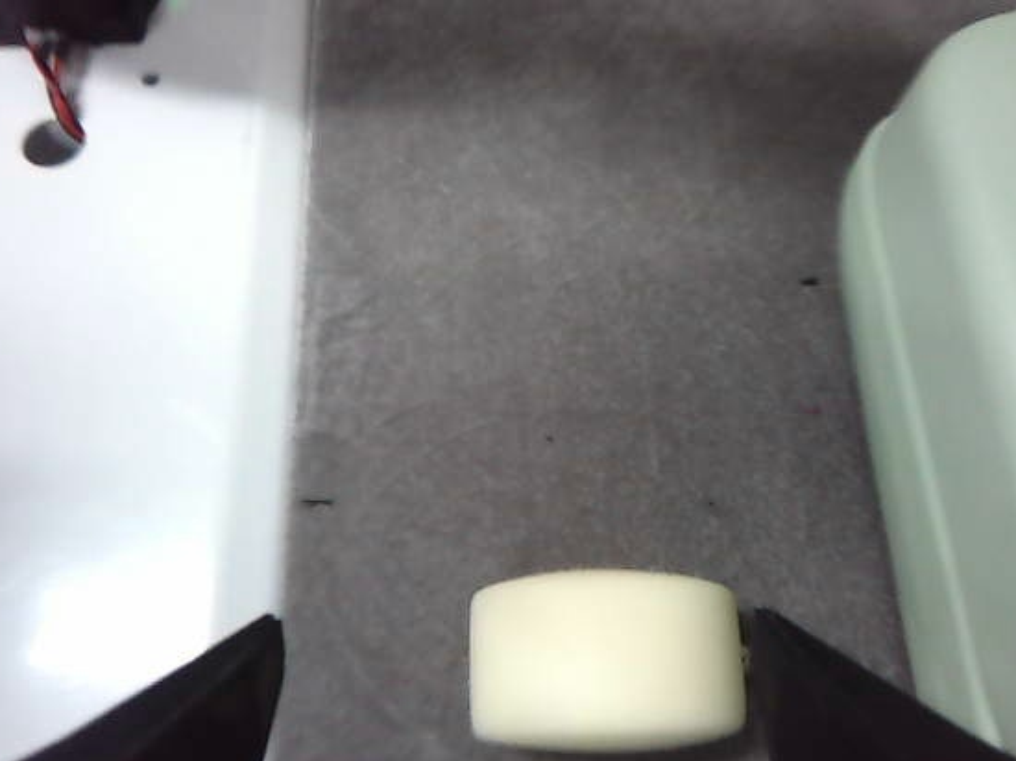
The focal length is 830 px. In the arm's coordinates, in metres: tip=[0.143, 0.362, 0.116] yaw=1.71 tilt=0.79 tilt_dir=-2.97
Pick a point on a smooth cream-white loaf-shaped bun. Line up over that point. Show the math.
Smooth cream-white loaf-shaped bun: at (604, 658)
Spot straight below the gripper: (527, 691)
Offset right in the image ≈ 0.017 m
Offset up in the image ≈ 0.007 m
Image right, in the arm's axes = (cos(yaw), sin(yaw)) = (cos(1.71), sin(1.71)) = (-0.139, 0.990)
Image up, in the arm's axes = (-sin(yaw), cos(yaw)) = (-0.990, -0.139)
Move = offset right × image right + offset up × image up = 0.017 × (-0.139, 0.990) + 0.007 × (-0.990, -0.139) = (-0.009, 0.016) m
New position = tip + move = (0.143, 0.362) + (-0.009, 0.016) = (0.134, 0.378) m
Length of the move = √((-0.009)² + 0.016²) = 0.018 m
Lined up before the move (within 0.02 m)? 0.018 < 0.02, so yes
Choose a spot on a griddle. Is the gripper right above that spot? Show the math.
Griddle: at (992, 370)
Spot straight below the gripper: (527, 691)
Offset right in the image ≈ 0.083 m
Offset up in the image ≈ 0.049 m
Image right, in the arm's axes = (cos(yaw), sin(yaw)) = (cos(1.71), sin(1.71)) = (-0.139, 0.990)
Image up, in the arm's axes = (-sin(yaw), cos(yaw)) = (-0.990, -0.139)
Move = offset right × image right + offset up × image up = 0.083 × (-0.139, 0.990) + 0.049 × (-0.990, -0.139) = (-0.060, 0.075) m
New position = tip + move = (0.143, 0.362) + (-0.060, 0.075) = (0.083, 0.437) m
Length of the move = √((-0.060)² + 0.075²) = 0.096 m
Lined up (within 0.02 m)? 0.096 ≥ 0.02, so no
